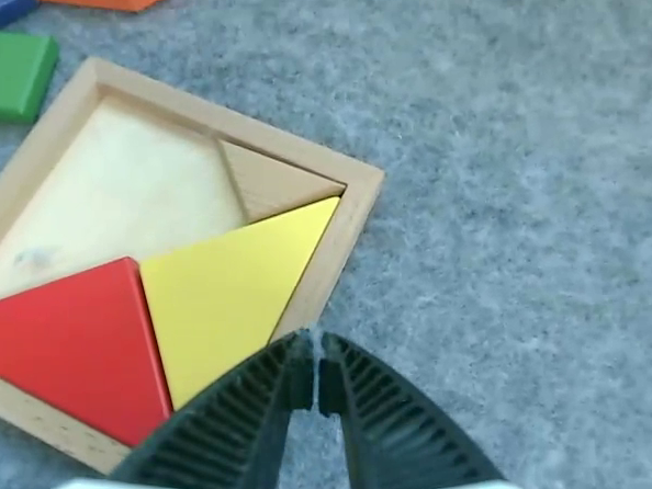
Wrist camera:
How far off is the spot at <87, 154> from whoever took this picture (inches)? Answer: about 7.2 inches
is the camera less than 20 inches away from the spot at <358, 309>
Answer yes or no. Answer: yes
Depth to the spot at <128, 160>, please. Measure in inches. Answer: about 7.1 inches
